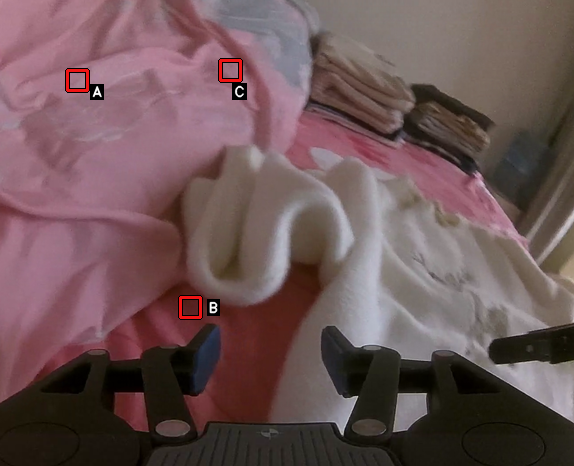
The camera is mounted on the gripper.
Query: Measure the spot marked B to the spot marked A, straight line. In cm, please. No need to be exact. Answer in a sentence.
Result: They're about 20 cm apart.
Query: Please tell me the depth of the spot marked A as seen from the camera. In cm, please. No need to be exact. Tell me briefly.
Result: Roughly 21 cm from the viewpoint.
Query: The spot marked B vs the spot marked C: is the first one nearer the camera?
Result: yes
